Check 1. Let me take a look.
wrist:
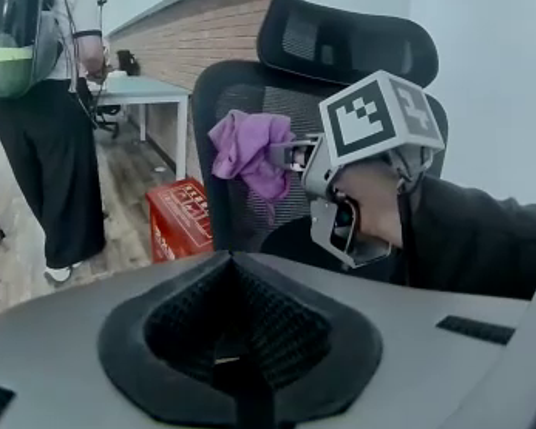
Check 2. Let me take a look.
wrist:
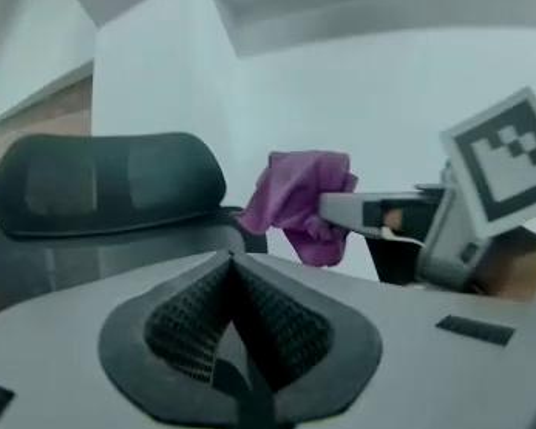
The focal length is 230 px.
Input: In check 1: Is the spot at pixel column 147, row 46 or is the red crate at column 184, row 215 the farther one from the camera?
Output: the spot at pixel column 147, row 46
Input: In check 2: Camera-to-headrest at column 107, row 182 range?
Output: 34 centimetres
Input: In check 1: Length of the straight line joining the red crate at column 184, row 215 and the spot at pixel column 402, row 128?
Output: 64 centimetres
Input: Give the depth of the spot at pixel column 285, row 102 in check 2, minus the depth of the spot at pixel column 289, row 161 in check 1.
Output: 25 centimetres
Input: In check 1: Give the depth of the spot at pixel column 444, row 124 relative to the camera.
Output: 45 centimetres
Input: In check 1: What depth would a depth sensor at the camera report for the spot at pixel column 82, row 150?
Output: 70 centimetres
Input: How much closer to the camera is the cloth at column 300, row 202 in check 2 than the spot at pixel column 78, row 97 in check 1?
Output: 33 centimetres
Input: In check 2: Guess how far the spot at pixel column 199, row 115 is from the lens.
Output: 43 centimetres
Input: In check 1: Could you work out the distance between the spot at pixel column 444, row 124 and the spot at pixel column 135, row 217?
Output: 155 centimetres
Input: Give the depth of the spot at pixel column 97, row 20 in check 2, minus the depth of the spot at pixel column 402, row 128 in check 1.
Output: 27 centimetres
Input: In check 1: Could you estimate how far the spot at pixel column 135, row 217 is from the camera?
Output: 136 centimetres
